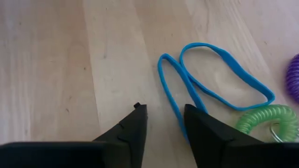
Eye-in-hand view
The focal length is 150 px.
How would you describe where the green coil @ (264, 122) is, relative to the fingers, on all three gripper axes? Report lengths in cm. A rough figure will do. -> 6 right, 0 down, 1 back
